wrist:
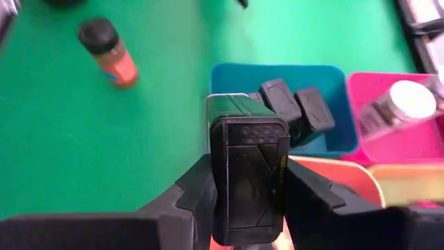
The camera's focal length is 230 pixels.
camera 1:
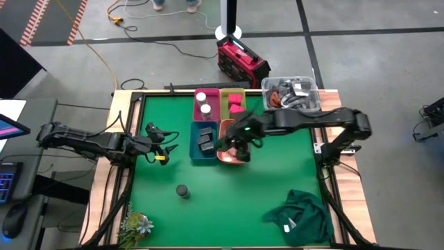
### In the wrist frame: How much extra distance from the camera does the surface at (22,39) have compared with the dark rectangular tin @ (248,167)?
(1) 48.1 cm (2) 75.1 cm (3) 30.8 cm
(3)

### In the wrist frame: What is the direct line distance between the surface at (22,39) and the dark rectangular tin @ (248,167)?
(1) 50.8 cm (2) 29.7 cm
(1)

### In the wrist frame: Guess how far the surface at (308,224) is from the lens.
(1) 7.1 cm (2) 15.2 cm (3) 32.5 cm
(1)

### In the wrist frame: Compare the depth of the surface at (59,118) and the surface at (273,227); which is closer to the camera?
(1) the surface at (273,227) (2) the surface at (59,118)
(1)

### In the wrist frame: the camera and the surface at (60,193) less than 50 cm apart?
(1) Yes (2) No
(1)

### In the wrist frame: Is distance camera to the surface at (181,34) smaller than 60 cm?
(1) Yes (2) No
(1)

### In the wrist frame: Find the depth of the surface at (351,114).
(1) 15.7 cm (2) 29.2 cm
(2)

